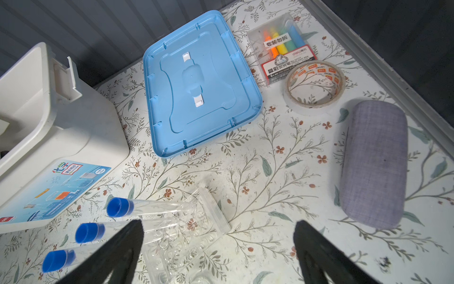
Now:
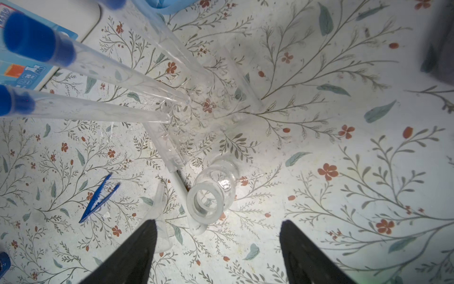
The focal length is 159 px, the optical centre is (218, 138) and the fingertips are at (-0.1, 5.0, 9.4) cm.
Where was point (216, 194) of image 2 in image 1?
out of view
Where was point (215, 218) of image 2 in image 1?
out of view
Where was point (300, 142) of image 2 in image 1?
[262, 261]
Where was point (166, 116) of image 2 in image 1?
[159, 233]
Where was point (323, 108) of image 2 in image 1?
[275, 230]
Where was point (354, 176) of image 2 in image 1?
out of view
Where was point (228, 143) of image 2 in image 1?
[206, 260]
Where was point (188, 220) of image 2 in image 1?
out of view
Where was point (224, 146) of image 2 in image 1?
[203, 263]
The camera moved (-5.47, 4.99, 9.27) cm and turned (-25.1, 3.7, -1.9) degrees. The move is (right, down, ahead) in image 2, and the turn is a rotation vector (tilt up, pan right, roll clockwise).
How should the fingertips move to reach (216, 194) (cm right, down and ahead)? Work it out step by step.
Same point in image 1: out of view, so can't triangulate
Depth ≈ 13.7 cm
Right of the camera ≈ -0.2 cm
Down from the camera ≈ 4.5 cm
Offset = (right, down, depth) − fingertips = (-0.2, 4.5, 13.7) − (-0.1, 5.0, 9.4) = (-0.1, -0.5, 4.3) cm
Is that point where the fingertips would close? no
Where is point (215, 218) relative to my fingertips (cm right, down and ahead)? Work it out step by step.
Same point in image 1: out of view, so can't triangulate
Depth ≈ 13.9 cm
Right of the camera ≈ -0.3 cm
Down from the camera ≈ 6.6 cm
Offset = (right, down, depth) − fingertips = (-0.3, 6.6, 13.9) − (-0.1, 5.0, 9.4) = (-0.2, 1.6, 4.5) cm
Is that point where the fingertips would close? no
